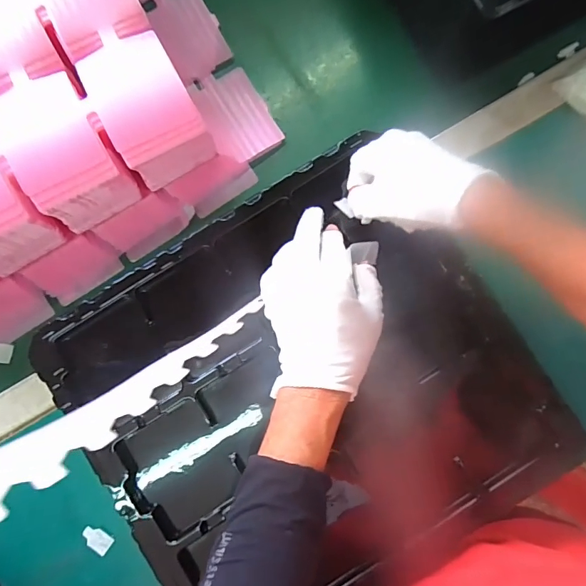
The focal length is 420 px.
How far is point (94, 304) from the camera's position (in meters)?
0.366

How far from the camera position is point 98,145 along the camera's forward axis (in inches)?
13.79

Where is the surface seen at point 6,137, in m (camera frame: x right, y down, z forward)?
(-0.235, -0.127, 0.346)

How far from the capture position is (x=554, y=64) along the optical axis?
0.433 meters

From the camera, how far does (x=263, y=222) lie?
1.249 ft

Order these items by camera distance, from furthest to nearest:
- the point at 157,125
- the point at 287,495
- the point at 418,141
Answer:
1. the point at 157,125
2. the point at 418,141
3. the point at 287,495

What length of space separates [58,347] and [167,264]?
0.117 meters

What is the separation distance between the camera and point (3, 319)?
41.6 cm

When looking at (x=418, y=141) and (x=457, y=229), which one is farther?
(x=418, y=141)

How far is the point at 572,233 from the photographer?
260mm

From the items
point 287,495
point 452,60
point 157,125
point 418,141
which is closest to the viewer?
point 287,495

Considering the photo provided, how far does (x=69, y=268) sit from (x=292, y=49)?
32.1 centimetres

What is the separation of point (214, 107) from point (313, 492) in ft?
1.210

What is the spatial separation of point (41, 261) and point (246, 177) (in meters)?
0.218

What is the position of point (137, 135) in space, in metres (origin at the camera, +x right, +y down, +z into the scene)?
(-0.131, -0.133, 0.355)

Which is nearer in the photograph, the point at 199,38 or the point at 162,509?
the point at 162,509

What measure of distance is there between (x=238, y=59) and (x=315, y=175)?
0.165 metres

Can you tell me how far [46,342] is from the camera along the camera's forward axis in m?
0.362

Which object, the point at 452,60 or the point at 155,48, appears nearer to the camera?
the point at 155,48

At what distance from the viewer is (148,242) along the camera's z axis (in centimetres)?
43.0

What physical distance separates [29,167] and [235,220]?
0.170 metres

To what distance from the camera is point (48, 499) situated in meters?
0.383

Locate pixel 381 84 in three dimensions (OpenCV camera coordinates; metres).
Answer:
(0.092, -0.217, 0.440)
